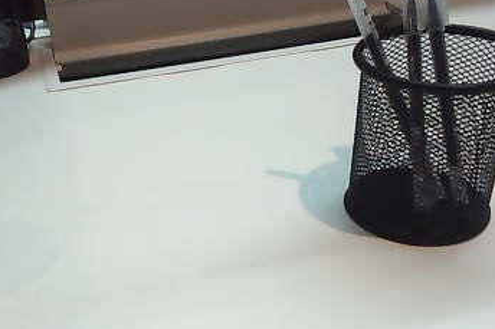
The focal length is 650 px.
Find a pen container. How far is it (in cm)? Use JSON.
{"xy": [435, 107], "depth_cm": 32.2}
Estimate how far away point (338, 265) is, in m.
0.36
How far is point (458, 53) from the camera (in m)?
0.38
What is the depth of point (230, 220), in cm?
40.2
